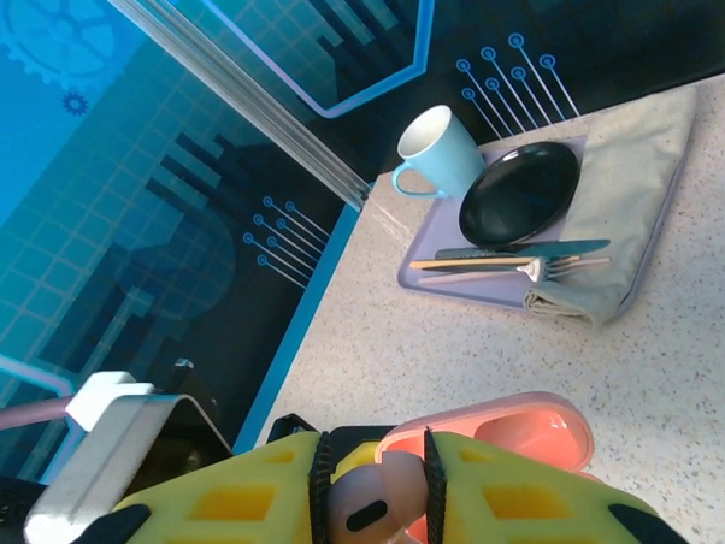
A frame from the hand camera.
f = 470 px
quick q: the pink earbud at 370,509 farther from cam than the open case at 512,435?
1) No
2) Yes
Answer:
1
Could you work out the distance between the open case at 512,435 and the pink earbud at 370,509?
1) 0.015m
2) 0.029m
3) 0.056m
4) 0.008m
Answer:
3
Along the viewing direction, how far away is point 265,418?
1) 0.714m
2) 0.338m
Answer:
1
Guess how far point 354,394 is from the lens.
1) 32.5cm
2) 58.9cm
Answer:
2
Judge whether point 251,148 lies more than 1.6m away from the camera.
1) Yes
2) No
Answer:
2
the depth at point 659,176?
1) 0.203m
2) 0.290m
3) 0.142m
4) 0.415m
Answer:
4
